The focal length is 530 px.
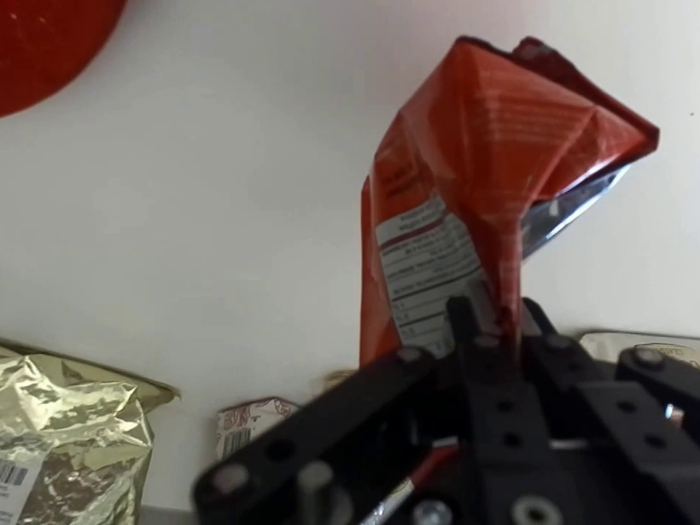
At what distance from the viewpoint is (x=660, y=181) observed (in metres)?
0.274

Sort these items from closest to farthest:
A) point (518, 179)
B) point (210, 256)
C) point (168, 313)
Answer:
point (518, 179), point (210, 256), point (168, 313)

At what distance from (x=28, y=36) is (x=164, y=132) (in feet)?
0.222

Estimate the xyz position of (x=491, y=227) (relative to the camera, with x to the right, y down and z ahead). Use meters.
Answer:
(0.037, -0.009, 0.135)

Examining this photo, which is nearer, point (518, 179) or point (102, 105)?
point (518, 179)

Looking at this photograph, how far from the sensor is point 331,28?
212 mm

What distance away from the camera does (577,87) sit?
0.140m

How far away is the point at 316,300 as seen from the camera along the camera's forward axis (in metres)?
0.389

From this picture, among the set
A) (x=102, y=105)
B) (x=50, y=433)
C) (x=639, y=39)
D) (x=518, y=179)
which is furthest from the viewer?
(x=50, y=433)

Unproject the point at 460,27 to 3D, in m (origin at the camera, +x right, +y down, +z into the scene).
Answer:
(0.044, -0.093, 0.209)

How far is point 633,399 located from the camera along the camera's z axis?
9.7 centimetres

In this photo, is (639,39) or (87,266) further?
(87,266)

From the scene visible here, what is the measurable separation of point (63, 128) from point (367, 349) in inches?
7.20

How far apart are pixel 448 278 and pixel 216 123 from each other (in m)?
0.153

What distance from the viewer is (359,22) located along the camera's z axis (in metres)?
0.210

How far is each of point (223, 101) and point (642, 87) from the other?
0.609 feet

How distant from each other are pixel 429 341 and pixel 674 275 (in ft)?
0.904

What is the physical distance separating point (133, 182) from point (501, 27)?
19.7 cm

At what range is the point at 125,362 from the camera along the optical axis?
19.10 inches

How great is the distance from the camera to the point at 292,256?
0.342 m

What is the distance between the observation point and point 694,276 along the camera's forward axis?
13.74 inches

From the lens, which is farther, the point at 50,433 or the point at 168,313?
the point at 50,433

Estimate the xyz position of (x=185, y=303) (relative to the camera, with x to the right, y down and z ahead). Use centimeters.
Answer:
(-11.8, 3.0, 39.6)
